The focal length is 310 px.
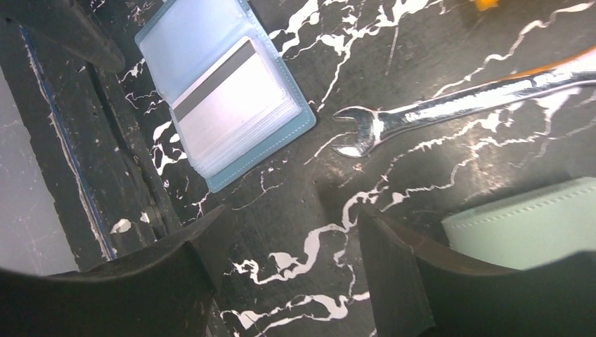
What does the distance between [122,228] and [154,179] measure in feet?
0.219

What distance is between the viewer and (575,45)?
0.158m

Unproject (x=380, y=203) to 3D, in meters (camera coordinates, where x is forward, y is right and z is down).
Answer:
(0.201, 0.054, 0.021)

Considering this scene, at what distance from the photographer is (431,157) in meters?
0.188

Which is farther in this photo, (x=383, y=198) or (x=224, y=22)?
(x=224, y=22)

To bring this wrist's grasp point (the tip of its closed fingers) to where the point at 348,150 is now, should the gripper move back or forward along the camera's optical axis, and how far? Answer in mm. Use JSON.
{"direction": "forward", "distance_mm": 54}

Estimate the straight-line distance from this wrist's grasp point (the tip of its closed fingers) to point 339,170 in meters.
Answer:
0.073

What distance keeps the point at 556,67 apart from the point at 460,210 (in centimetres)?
9.1

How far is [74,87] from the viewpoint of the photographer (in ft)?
1.040

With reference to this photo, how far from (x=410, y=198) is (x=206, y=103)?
160mm

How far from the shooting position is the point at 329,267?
0.713 ft

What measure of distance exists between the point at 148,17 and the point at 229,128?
0.145 m

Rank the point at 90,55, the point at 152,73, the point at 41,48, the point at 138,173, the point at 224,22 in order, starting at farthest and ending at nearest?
the point at 41,48 → the point at 138,173 → the point at 152,73 → the point at 224,22 → the point at 90,55

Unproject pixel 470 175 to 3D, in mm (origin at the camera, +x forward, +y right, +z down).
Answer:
(180, 102, 2)

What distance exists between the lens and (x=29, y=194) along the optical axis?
1.162 feet

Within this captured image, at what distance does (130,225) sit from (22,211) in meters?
0.178

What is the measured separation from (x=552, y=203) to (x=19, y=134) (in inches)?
19.68

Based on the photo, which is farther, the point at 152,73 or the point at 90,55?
the point at 152,73

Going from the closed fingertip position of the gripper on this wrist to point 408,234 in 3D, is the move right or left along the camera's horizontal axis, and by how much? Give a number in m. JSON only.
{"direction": "right", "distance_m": 0.044}

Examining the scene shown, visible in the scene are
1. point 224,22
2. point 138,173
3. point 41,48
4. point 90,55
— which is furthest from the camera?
point 41,48

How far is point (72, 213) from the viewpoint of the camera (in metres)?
0.324

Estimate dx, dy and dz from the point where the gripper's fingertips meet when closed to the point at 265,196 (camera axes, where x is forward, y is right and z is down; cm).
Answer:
(8.5, -1.8, 0.2)

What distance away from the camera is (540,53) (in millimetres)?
164

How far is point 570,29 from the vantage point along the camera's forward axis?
0.521 feet

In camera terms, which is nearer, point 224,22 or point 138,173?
point 224,22

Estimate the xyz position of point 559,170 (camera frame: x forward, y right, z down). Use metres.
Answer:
(0.163, 0.142, 0.000)

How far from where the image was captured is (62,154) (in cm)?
32.5
